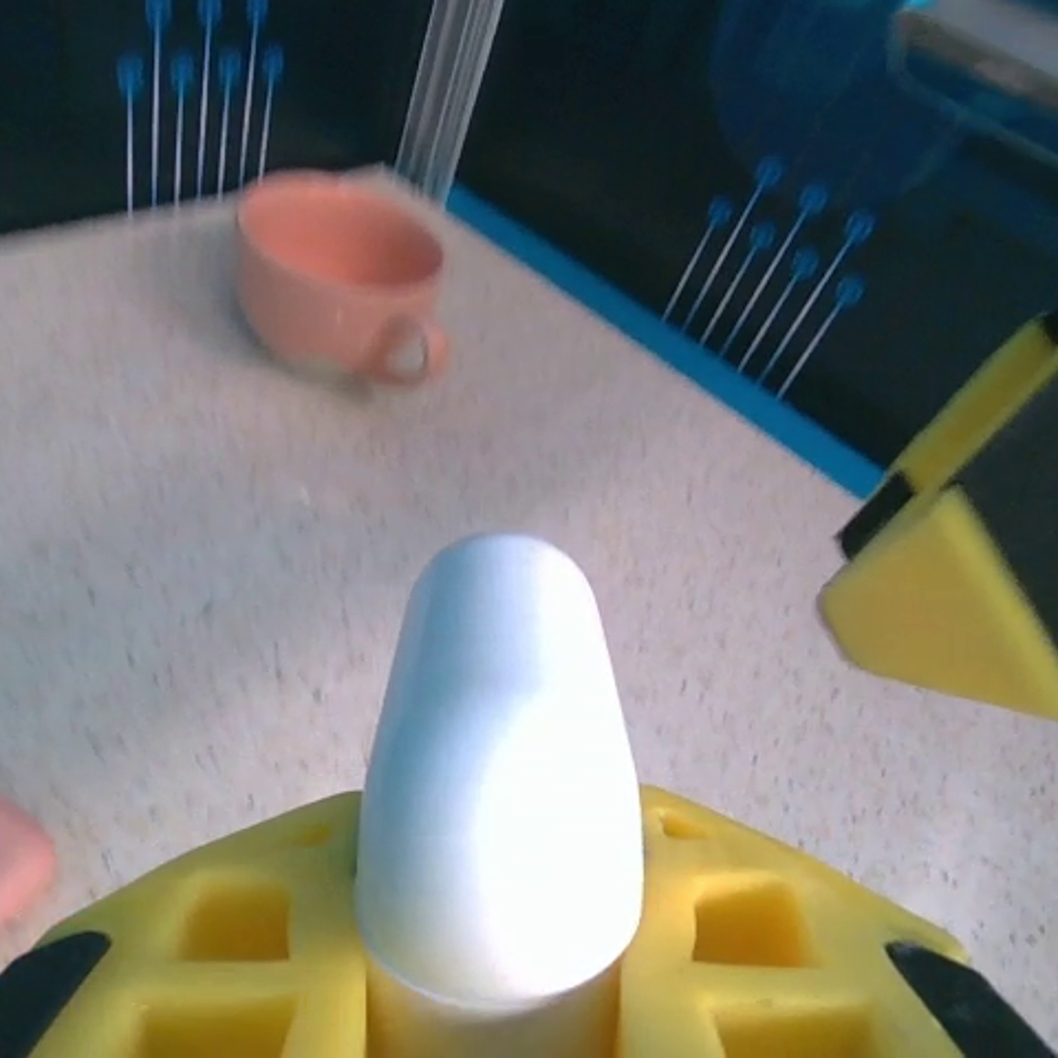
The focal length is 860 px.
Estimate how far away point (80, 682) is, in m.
0.327
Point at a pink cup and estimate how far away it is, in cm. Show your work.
Position in the image: (320, 285)
Opposite edges: (239, 278), (439, 278)
Apparent size = 439 - 239 = 200 px
Real size ~ 10.8 cm
Depth = focal length * real size / apparent size = 860 * 10.8 / 200 = 46.4 cm
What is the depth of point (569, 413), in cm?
54.7
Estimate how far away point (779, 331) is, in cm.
63.5
